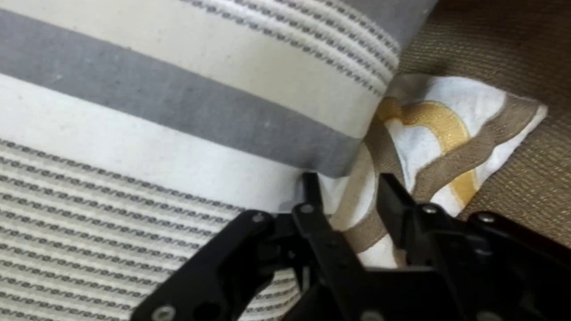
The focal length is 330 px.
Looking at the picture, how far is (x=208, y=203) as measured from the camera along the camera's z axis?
150 millimetres

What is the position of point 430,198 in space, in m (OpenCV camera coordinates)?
(0.104, 0.027, 0.240)

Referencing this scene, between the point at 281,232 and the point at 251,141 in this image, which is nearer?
the point at 281,232

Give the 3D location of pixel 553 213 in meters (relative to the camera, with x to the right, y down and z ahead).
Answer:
(0.179, 0.035, 0.221)

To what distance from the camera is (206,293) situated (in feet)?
0.277

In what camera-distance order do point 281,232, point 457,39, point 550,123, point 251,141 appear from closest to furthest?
point 281,232
point 251,141
point 550,123
point 457,39

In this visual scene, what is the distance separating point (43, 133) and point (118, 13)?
59 mm

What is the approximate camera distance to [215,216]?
15.2 cm

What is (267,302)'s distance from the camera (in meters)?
0.180

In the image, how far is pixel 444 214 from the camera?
0.411 feet

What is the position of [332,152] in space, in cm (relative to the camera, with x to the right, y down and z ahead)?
(2.2, -0.4, 16.3)

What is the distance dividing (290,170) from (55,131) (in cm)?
10.1

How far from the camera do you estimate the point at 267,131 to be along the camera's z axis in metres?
0.146

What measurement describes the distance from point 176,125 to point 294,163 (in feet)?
0.182

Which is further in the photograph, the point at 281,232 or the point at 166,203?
the point at 166,203

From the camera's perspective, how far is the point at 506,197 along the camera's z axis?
9.59 inches

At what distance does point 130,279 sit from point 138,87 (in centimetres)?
9.1

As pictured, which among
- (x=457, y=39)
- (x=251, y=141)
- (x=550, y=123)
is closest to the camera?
(x=251, y=141)

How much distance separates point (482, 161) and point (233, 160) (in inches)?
7.36

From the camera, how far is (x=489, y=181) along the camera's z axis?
0.837 ft

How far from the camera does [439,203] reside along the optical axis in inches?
9.48

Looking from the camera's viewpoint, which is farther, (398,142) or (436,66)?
(436,66)

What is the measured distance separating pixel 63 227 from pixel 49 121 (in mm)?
47
